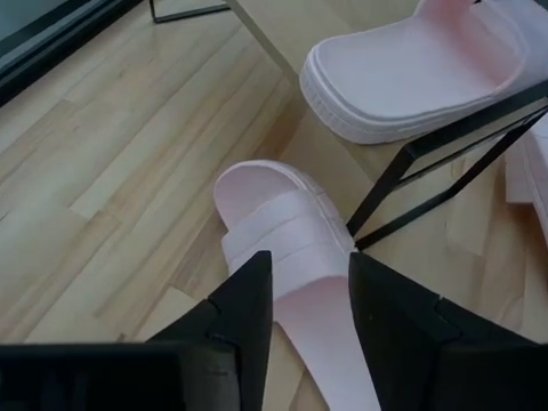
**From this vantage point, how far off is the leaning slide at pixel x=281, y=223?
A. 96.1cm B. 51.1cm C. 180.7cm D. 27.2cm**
D

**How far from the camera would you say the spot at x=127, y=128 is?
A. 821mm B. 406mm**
B

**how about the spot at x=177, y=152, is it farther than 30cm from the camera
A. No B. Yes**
B

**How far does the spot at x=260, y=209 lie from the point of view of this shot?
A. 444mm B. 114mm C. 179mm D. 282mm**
D

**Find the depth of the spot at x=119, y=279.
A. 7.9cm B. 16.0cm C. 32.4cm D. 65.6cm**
C

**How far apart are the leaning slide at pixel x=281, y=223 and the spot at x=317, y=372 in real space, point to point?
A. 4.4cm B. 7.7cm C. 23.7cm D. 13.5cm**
D

